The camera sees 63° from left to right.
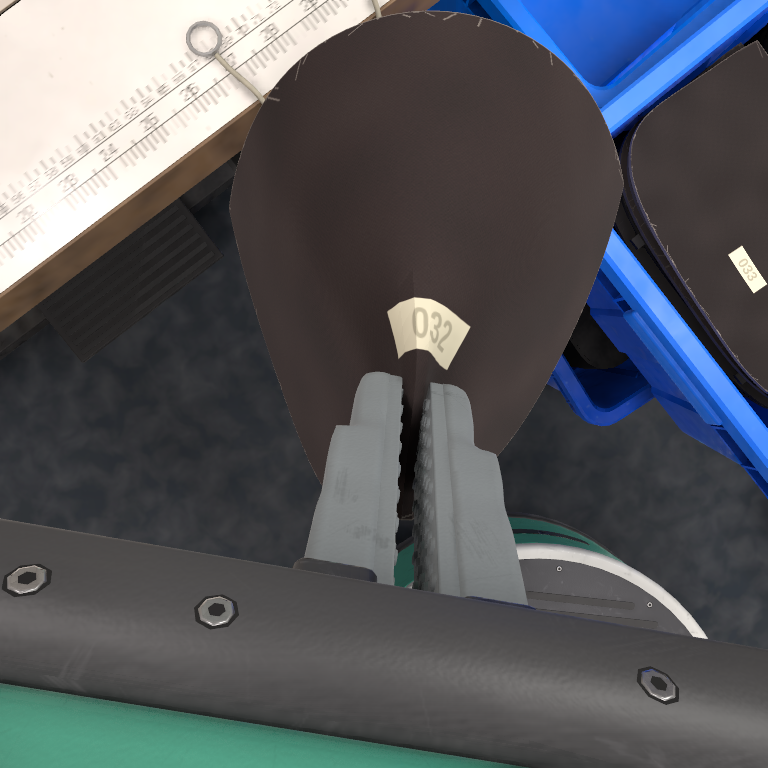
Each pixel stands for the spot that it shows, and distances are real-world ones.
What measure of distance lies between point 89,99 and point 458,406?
27.6cm

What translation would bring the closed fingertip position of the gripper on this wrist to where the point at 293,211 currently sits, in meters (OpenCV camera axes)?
(-0.037, -0.065, 0.044)

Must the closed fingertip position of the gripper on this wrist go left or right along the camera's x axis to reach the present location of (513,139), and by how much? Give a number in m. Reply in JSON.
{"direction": "right", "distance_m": 0.032}

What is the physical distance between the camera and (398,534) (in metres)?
1.09

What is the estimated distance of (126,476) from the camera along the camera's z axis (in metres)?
1.06

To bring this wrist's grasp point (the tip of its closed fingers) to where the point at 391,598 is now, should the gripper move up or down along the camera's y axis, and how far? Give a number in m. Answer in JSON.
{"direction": "down", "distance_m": 0.019}

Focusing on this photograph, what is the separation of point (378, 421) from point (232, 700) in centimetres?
8.1

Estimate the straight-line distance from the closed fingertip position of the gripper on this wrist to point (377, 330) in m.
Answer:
0.03

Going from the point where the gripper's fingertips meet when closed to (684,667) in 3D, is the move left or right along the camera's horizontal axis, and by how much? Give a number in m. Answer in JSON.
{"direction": "right", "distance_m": 0.029}

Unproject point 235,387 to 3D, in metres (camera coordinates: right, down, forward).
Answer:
(-0.255, 0.006, 1.071)

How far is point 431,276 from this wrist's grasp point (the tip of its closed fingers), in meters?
0.04

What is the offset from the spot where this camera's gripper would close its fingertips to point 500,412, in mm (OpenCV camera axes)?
(38, 4, 74)

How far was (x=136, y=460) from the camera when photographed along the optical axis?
3.493ft

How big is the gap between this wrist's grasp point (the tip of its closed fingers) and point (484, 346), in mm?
41

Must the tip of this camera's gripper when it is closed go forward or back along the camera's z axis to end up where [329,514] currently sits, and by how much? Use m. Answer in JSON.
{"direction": "back", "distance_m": 0.059}

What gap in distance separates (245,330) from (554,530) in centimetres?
60.0

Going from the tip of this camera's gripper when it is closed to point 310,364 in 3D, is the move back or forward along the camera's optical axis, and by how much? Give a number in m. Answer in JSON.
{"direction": "forward", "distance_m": 0.065}

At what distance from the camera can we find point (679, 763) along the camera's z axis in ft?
0.21

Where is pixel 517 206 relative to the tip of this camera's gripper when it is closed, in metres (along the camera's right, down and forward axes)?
(0.033, -0.060, 0.021)

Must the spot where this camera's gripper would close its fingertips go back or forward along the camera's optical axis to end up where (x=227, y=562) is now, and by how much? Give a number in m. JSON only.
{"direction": "back", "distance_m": 0.089}
